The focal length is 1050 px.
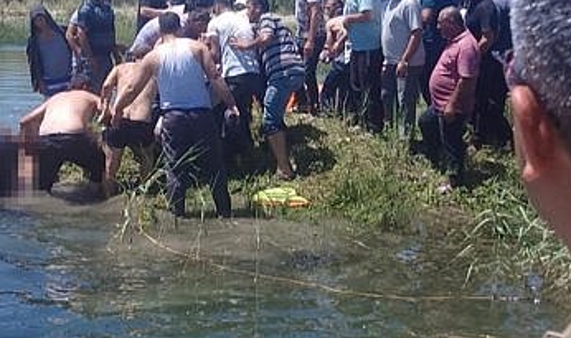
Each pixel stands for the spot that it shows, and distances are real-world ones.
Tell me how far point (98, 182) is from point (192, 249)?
6.96 ft

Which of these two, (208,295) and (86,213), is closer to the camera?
(208,295)

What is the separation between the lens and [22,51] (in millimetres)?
30104

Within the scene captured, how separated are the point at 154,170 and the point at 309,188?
1434 mm

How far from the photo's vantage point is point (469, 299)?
7.13 meters

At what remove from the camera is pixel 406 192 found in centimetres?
920

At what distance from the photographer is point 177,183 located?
8.87 meters

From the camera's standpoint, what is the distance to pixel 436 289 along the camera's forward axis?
7.35 metres

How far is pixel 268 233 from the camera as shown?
8.69 m

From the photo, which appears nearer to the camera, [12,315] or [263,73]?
[12,315]

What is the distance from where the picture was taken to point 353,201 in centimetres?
927

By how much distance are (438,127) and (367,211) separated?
3.42 feet

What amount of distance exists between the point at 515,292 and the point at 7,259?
3.77 meters

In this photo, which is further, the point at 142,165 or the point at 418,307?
the point at 142,165

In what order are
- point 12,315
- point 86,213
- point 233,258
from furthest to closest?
point 86,213 → point 233,258 → point 12,315

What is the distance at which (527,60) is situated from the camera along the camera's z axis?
1101 mm

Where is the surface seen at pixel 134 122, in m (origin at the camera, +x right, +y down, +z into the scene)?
(-1.36, -0.42, 9.46)

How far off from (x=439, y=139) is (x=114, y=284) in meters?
3.58

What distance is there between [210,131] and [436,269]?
226 centimetres

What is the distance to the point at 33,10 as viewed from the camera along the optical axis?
405 inches

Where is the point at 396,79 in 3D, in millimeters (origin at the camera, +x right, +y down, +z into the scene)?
(1051, -842, 9933)

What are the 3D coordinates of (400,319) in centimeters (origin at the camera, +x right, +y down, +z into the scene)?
(72, 95, 668)

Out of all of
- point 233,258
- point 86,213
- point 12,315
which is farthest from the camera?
point 86,213
